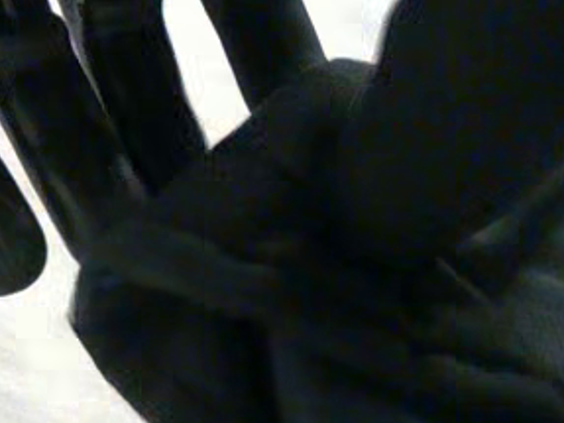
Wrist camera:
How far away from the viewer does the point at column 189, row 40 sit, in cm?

Approx. 87.5 centimetres.

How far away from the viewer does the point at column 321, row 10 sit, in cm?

Approx. 105.3 centimetres.

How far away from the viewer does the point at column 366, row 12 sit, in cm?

Approx. 111.4 centimetres.

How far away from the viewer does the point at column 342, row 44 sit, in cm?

Approx. 105.5 centimetres.

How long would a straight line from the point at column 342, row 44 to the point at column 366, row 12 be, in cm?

Approx. 8.8 centimetres.

